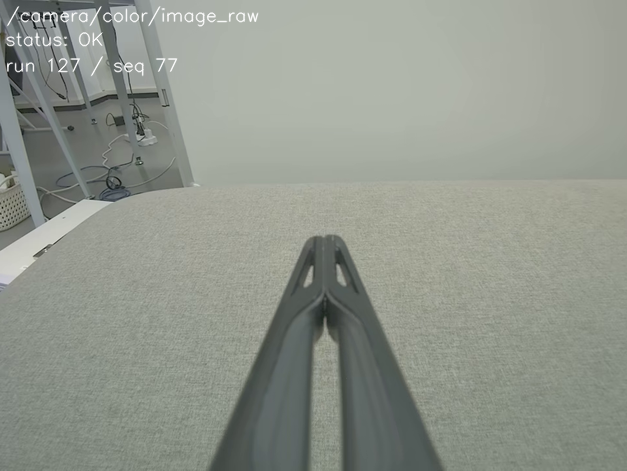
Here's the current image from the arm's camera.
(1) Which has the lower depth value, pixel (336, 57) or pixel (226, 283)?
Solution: pixel (226, 283)
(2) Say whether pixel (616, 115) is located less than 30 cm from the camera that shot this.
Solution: No
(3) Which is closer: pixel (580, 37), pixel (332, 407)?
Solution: pixel (332, 407)
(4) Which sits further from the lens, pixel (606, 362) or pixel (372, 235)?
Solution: pixel (372, 235)
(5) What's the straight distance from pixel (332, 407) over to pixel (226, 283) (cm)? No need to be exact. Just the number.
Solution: 14
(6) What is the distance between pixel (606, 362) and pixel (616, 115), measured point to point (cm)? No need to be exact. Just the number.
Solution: 68
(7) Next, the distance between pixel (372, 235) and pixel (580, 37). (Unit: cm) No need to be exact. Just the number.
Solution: 60
